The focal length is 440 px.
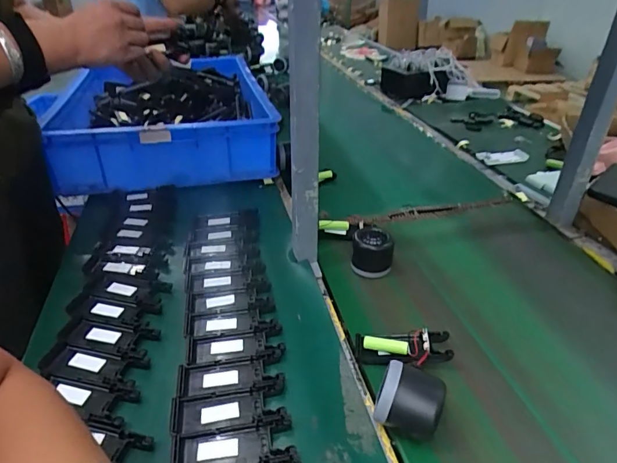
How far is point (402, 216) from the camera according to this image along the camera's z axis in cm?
76.9

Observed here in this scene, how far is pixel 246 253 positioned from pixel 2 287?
33.3cm

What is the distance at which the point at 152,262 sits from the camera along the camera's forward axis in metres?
0.619

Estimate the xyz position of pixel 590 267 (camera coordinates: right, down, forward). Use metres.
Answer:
(0.415, 0.053, 0.647)

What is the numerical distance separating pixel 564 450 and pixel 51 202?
2.461 feet

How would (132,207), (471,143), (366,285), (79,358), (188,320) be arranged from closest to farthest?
(79,358) < (188,320) < (366,285) < (132,207) < (471,143)

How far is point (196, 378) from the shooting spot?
0.449m

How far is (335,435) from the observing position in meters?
0.399

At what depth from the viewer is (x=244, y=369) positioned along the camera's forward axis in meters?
0.460

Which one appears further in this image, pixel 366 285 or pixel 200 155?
pixel 200 155

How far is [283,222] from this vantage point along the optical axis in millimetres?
731

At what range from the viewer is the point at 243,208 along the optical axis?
75.9cm

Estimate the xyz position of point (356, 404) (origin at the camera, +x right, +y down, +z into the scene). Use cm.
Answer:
(4.7, 17.0, 43.3)

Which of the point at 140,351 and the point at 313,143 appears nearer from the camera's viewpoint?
the point at 140,351

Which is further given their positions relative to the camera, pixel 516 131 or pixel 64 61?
pixel 516 131

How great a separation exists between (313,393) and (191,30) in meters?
2.425

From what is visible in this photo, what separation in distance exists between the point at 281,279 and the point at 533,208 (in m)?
0.494

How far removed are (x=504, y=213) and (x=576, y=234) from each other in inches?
4.51

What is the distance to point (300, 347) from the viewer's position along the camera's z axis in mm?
491

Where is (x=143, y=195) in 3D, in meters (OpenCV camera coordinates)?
(-0.300, -0.065, 0.800)

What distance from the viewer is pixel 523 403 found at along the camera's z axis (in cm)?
45.6

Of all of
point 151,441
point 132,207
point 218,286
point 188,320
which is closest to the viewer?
point 151,441

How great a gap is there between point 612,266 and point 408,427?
448 millimetres
